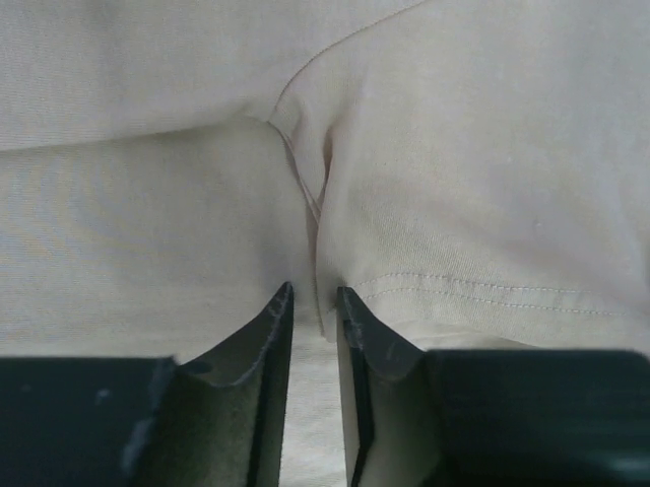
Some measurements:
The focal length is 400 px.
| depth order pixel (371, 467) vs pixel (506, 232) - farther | Pixel (506, 232) |
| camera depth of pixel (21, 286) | 0.13m |
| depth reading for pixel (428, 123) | 0.14m |
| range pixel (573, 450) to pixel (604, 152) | 0.18m |
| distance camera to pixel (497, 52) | 0.14m |
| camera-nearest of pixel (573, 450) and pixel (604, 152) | Pixel (573, 450) |
